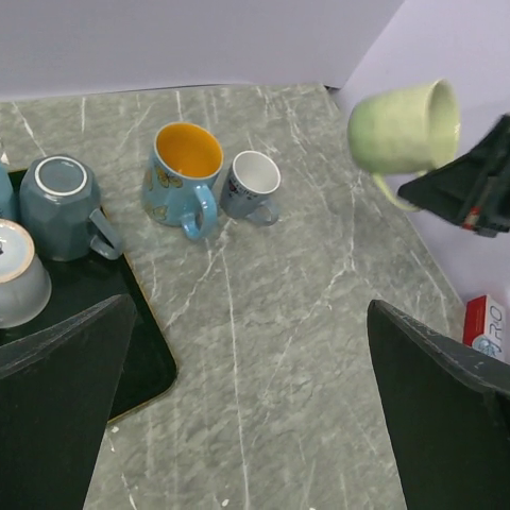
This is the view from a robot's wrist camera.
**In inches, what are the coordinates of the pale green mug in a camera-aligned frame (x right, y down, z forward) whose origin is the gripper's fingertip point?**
5.2, -5.3, 9.2

